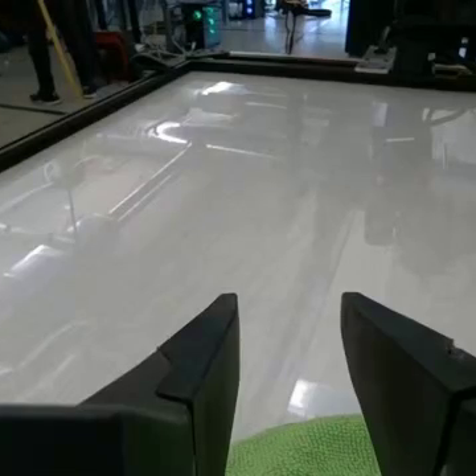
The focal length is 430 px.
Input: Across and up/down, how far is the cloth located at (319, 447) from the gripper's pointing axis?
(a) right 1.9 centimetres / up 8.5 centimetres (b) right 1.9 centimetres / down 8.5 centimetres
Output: (b) right 1.9 centimetres / down 8.5 centimetres
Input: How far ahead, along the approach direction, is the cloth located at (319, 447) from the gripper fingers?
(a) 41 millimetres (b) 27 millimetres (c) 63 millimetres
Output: (a) 41 millimetres
